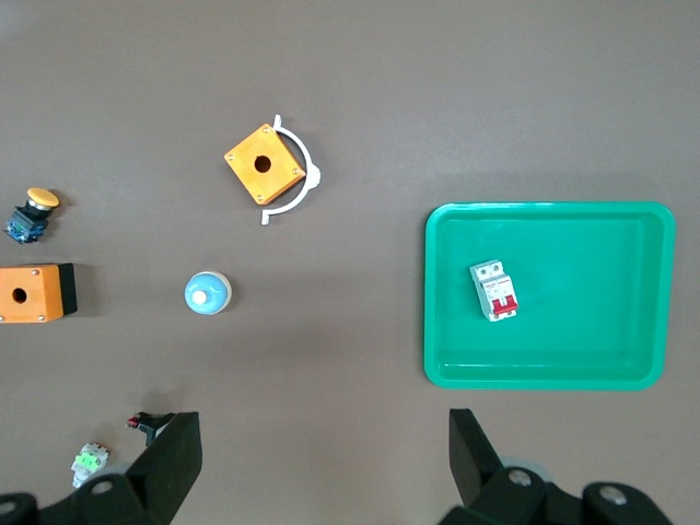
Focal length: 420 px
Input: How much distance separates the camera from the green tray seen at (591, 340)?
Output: 0.608 meters
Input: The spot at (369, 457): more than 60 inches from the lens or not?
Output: no
